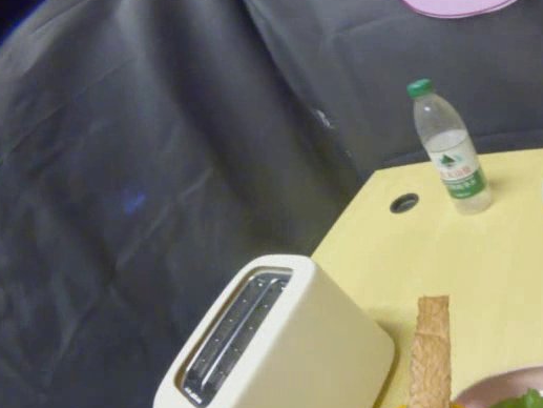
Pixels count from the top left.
Question: Farther one, the bottle @ (451, 147) or the upright brown toast slice @ (430, 379)?
Answer: The bottle

Question: How much more distant from the viewpoint is point (290, 151) than the cream toaster @ (275, 371)? Roughly is fine.
Answer: Around 0.56m

Question: From where this photo was taken, how far away is point (515, 171)? Roughly is fine.
Answer: Around 0.45m

Question: Nearer to camera: point (202, 391), or point (315, 76)?
Answer: Point (202, 391)

Question: How far away from the viewer does point (173, 130) sit? Roughly is fine.
Answer: Around 0.68m

Question: Judge whether point (538, 92) lies more than 0.2m away from the camera. (Y/N)
Answer: Y

Question: How far into the scene is point (204, 223), counting from the camera? Roughly is fine.
Answer: Around 0.70m

